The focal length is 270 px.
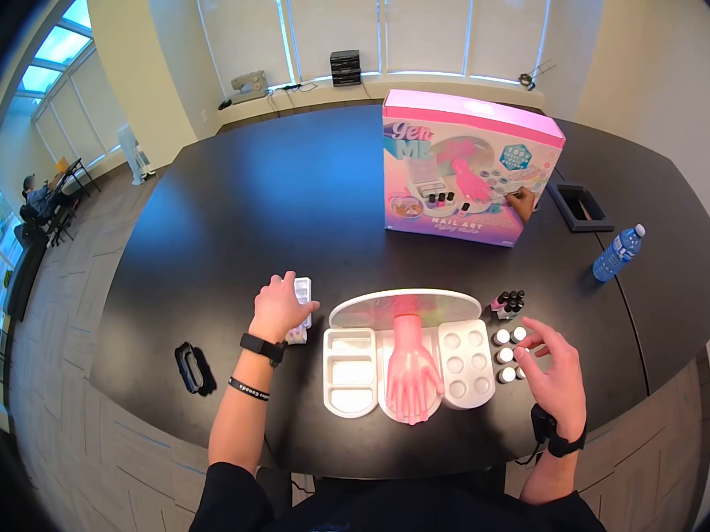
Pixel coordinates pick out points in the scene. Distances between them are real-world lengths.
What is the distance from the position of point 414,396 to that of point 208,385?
40.4 centimetres

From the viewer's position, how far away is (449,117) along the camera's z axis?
1.171 ft

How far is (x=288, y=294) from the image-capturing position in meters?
0.42

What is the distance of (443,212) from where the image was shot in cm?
53.4

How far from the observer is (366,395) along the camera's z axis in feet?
1.37

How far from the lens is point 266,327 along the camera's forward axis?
0.37 meters

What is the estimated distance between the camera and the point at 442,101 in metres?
0.36

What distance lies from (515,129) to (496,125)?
3.1cm

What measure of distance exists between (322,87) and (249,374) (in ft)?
7.93

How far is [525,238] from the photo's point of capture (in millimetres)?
586

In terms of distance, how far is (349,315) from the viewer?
47.8 centimetres

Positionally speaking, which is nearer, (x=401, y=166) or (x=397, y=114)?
(x=397, y=114)

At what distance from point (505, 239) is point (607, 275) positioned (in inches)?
12.57

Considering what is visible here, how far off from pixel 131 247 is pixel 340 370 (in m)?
0.92

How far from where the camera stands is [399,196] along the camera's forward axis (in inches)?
20.86

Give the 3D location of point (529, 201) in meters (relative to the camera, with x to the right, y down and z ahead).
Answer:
(0.334, -0.124, 0.438)

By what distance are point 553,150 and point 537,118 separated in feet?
0.21

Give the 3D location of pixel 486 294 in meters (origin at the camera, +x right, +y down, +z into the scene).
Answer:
(0.279, 0.062, 0.531)

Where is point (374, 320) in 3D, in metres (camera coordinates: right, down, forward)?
(0.033, 0.096, 0.473)
